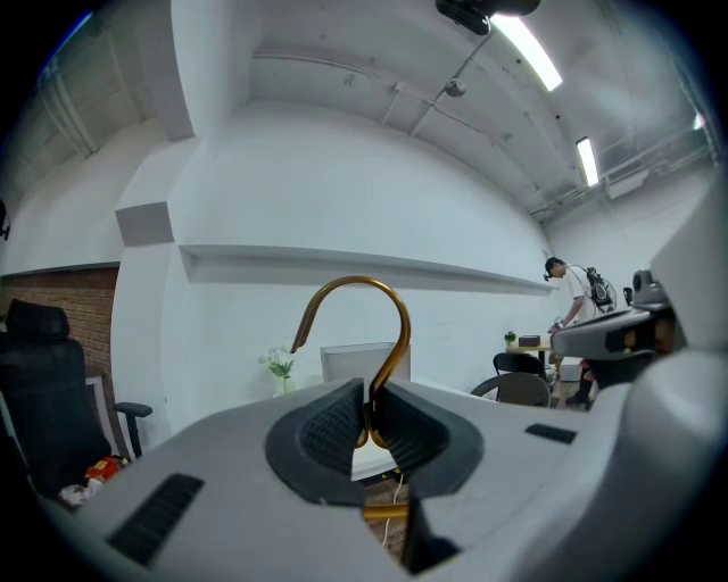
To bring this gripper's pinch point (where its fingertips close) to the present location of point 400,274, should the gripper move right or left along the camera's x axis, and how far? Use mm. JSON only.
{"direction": "right", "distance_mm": 239}

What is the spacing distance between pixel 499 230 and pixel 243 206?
244.9 centimetres

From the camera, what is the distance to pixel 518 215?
7.163 ft

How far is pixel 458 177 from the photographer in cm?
161.9

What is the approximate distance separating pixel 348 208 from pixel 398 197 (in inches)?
16.95

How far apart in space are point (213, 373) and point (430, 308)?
139.3 centimetres

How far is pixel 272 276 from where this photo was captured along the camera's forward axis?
873 mm

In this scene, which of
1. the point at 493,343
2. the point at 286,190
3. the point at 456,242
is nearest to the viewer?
the point at 286,190

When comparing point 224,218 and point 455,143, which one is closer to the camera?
point 224,218

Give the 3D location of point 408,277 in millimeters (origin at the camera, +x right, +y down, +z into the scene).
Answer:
(308, -92, 1194)

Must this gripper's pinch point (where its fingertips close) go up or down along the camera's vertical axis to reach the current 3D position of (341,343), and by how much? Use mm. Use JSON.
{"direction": "down", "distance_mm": 243}

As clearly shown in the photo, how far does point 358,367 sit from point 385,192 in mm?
1114

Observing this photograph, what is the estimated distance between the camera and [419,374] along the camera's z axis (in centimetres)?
104.8

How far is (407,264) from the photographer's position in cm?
111.9

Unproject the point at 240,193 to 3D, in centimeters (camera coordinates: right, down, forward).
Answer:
(-68.7, -53.5, 74.5)

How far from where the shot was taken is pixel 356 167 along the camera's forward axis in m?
1.075

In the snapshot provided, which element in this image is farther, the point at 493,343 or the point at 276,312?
the point at 493,343

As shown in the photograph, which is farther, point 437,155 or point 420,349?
point 437,155

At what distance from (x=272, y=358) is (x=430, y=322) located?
1.011 metres

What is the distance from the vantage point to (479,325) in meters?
1.368

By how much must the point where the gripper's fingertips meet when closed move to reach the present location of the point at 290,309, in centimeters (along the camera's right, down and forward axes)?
(-40.9, 4.8, 76.1)

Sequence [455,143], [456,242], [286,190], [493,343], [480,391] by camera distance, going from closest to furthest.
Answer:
[286,190]
[480,391]
[456,242]
[493,343]
[455,143]

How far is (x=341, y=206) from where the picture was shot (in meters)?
0.949

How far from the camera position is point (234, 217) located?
71.3 cm

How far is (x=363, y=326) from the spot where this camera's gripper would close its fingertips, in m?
0.899

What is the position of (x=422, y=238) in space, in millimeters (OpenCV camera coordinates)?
(392, -364, 1120)

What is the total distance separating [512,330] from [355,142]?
247.7 cm
